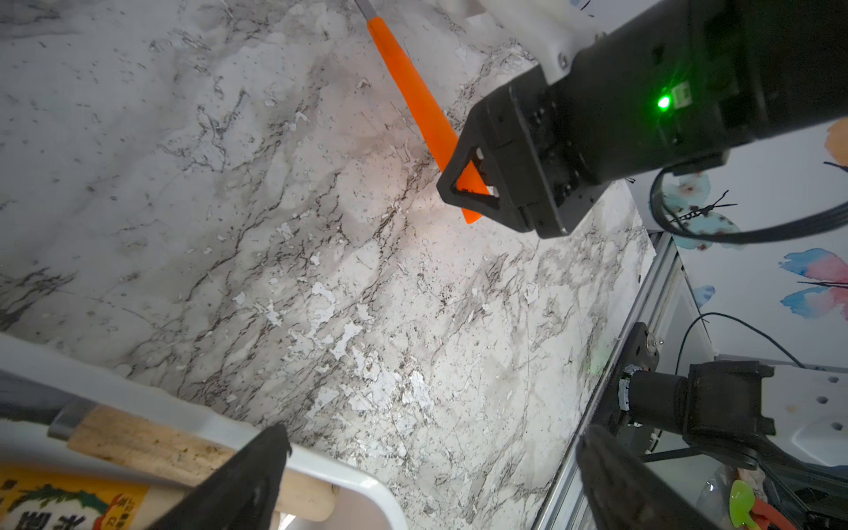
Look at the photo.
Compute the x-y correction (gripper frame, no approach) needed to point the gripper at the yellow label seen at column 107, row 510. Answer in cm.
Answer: 14 to the left; 6 down
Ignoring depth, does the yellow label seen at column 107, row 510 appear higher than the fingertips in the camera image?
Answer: no
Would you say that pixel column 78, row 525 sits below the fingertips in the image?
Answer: yes
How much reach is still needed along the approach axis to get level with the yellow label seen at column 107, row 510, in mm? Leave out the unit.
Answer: 10
